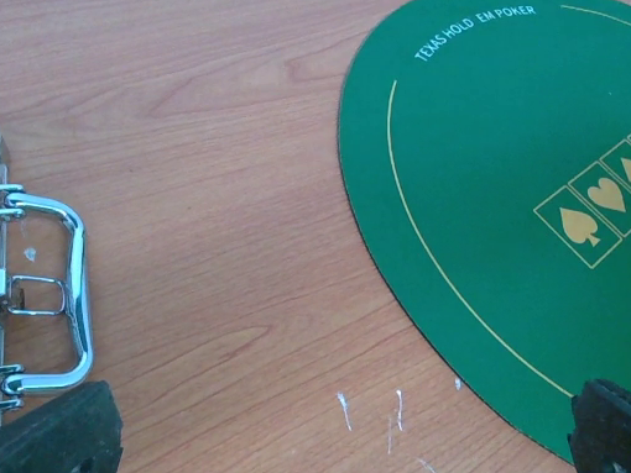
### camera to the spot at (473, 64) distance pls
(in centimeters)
40.3cm.

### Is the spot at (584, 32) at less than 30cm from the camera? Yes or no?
No.

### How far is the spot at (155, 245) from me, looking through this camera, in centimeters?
27.9cm.

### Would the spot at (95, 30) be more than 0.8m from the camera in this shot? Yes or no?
No.

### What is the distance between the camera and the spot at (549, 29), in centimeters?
45.1cm.

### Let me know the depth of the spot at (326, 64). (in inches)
14.8in.

